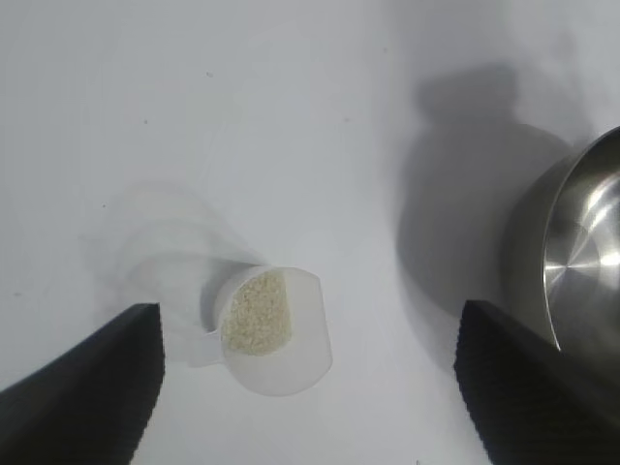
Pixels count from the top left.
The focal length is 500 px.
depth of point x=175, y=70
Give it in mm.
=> ~340 millimeters
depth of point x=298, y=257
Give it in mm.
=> ~365 millimeters
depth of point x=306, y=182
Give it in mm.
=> ~368 millimeters
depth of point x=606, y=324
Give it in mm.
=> ~430 millimeters
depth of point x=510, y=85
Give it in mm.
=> ~430 millimeters
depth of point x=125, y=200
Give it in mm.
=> ~327 millimeters
